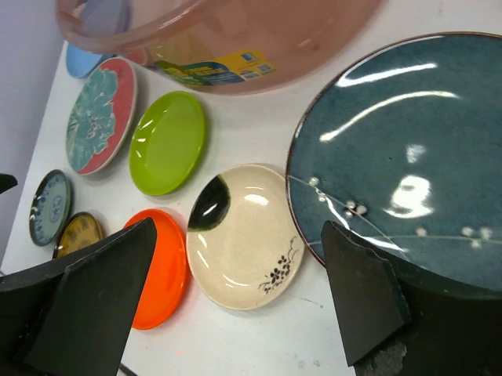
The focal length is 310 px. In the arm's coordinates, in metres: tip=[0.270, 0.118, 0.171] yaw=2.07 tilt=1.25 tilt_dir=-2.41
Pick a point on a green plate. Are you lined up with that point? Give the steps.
Green plate: pixel (169, 132)
Where the gripper would land if it went straight down: (342, 252)
Offset right in the image ≈ -0.235 m
Offset up in the image ≈ 0.179 m
Image right, in the arm's axes = (cos(yaw), sin(yaw)) = (cos(2.07), sin(2.07)) = (-0.479, 0.878)
Image up, in the arm's axes = (-sin(yaw), cos(yaw)) = (-0.878, -0.479)
Move = offset right × image right + offset up × image up = -0.235 × (-0.479, 0.878) + 0.179 × (-0.878, -0.479) = (-0.045, -0.292) m
Goal = tip + move = (0.270, 0.118) + (-0.045, -0.292) = (0.225, -0.174) m
Distance to move = √((-0.045)² + (-0.292)²) = 0.295 m
Lined up (within 0.02 m)? 0.295 ≥ 0.02, so no
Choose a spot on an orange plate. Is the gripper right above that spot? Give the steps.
Orange plate: pixel (165, 285)
Where the gripper would land if it went straight down: (342, 252)
Offset right in the image ≈ -0.228 m
Offset up in the image ≈ -0.031 m
Image right, in the arm's axes = (cos(yaw), sin(yaw)) = (cos(2.07), sin(2.07)) = (-0.479, 0.878)
Image up, in the arm's axes = (-sin(yaw), cos(yaw)) = (-0.878, -0.479)
Move = offset right × image right + offset up × image up = -0.228 × (-0.479, 0.878) + (-0.031) × (-0.878, -0.479) = (0.136, -0.185) m
Goal = tip + move = (0.270, 0.118) + (0.136, -0.185) = (0.406, -0.067) m
Distance to move = √(0.136² + (-0.185)²) = 0.230 m
Lined up (within 0.02 m)? 0.230 ≥ 0.02, so no
